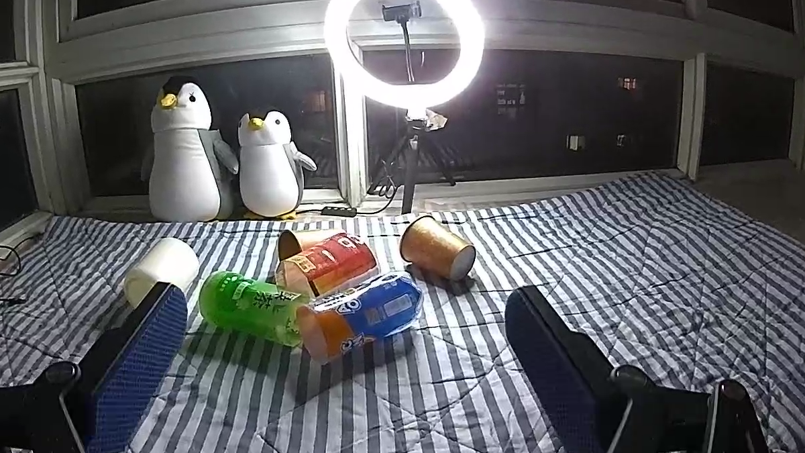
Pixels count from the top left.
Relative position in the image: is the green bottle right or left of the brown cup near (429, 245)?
left
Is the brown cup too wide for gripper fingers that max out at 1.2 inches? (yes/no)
yes
